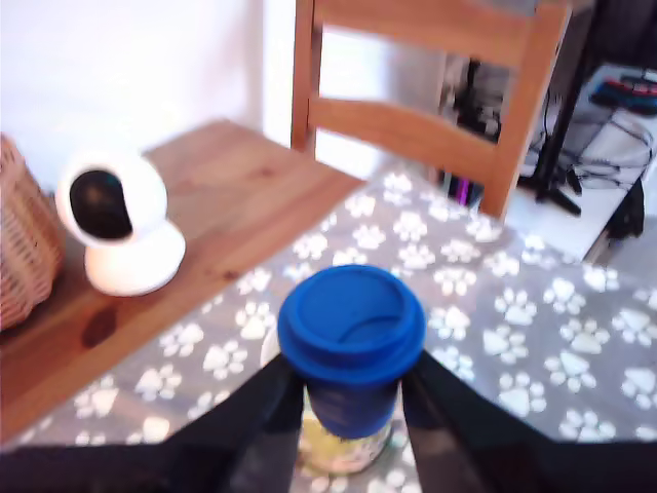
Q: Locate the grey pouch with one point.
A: This photo doesn't show any grey pouch.
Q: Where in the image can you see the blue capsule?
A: column 351, row 334
